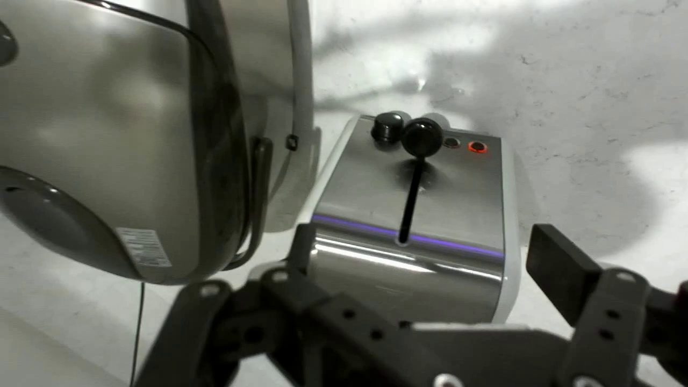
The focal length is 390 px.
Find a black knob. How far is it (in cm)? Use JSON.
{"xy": [421, 133], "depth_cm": 29.4}
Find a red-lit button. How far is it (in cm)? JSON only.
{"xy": [476, 147], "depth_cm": 31.8}
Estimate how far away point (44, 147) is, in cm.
22.6
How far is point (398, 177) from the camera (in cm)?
29.5
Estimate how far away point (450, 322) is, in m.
0.257
